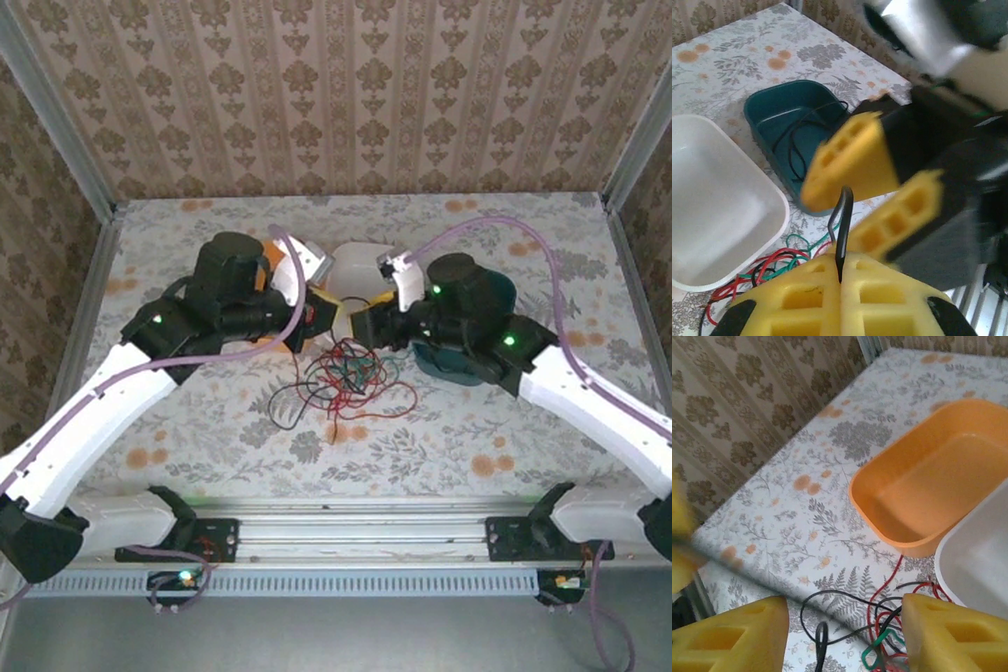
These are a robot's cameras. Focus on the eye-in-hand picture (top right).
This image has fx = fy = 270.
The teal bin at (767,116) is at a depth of 0.503 m.
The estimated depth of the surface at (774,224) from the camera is 0.401 m.
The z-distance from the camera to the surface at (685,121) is 0.407 m.
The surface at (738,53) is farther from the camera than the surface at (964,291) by 0.169 m.
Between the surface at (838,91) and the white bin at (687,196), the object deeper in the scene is the surface at (838,91).
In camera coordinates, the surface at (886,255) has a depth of 0.100 m.
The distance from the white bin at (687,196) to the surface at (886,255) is 0.383 m.
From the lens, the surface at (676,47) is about 0.563 m away.
